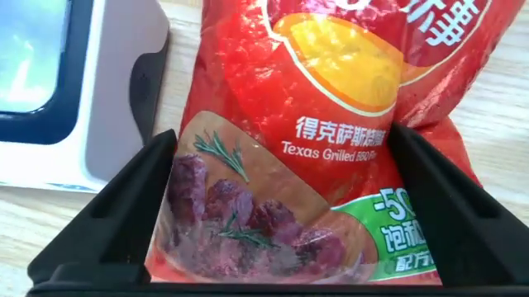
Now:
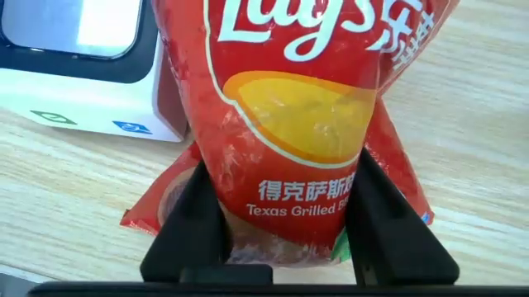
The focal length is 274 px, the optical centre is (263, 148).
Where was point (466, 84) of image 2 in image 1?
[461, 110]
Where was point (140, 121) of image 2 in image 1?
[77, 183]
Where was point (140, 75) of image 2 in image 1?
[67, 131]
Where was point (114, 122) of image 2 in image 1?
[51, 183]
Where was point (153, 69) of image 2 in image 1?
[80, 121]
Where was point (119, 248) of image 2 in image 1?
out of view
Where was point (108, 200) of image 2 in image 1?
hidden
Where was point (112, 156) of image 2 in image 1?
[58, 213]
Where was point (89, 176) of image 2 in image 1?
[30, 240]
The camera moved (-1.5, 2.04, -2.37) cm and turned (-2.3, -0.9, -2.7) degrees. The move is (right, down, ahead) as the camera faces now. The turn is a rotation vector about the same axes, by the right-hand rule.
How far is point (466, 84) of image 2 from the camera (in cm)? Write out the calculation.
Match in image 1: (461, 110)
Lens distortion: small
Without the rotation = (461, 110) rotated by (2.3, 0.9, 2.7) degrees = (471, 108)
Parallax in y = 108 − 84 = 24 px
Pixels from centre = 108 − 148 = -40 px
Depth = (focal length × move down − pixels from centre × move ahead) / parallax = (274 × 2.04 − (-40) × (-2.37)) / 24 = (558.96 − 94.8) / 24 = 464.16 / 24 = 19.3 cm
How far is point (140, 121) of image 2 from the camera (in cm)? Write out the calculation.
Match in image 1: (77, 183)
Lens distortion: small
Without the rotation = (77, 183) rotated by (2.3, 0.9, 2.7) degrees = (83, 163)
Parallax in x = 83 − 140 = -57 px
Pixels from centre = 83 − 263 = -180 px
Depth = (focal length × move right − pixels from centre × move ahead) / parallax = (274 × (-1.5) − (-180) × (-2.37)) / (-57) = (-411 − 426.6) / (-57) = -837.6 / (-57) = 14.7 cm
